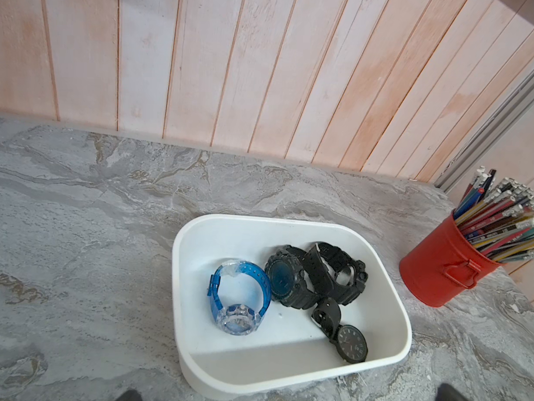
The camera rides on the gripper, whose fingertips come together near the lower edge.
- the white storage box at pixel (231,366) side relative to gripper (left/right): Left
- the blue watch at pixel (236,319) L/R of the fingertips: Left
- the blue watch at pixel (236,319) along-axis distance ahead of gripper: 5.9 inches
- the white storage box at pixel (231,366) depth (from camera): 10.8 inches
